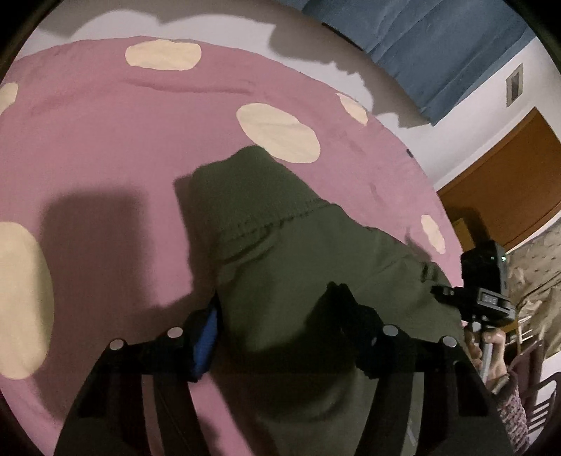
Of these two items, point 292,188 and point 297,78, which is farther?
point 297,78

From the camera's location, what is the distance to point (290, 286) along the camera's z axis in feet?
0.34

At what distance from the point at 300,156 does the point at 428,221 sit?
328 mm

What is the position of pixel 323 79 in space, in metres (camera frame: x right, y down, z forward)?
(0.126, -0.477, 0.527)

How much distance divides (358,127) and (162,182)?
35.6cm

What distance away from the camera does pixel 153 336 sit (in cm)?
7.9

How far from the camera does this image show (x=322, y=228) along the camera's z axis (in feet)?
0.41

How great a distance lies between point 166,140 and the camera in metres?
0.13

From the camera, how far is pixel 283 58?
0.43m

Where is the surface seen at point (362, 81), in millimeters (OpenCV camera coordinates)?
(267, -516, 553)

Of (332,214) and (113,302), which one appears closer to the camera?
(113,302)

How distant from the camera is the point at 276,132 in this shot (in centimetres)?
20.1

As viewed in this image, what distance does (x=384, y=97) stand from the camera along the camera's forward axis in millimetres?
630

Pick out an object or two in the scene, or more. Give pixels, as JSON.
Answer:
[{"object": "pink bedspread", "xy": [105, 147]}]

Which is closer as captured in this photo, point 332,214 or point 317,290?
point 317,290

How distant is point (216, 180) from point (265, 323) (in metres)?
0.08

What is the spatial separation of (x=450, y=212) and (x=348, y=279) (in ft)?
6.58

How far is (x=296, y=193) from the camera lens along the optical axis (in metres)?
0.12
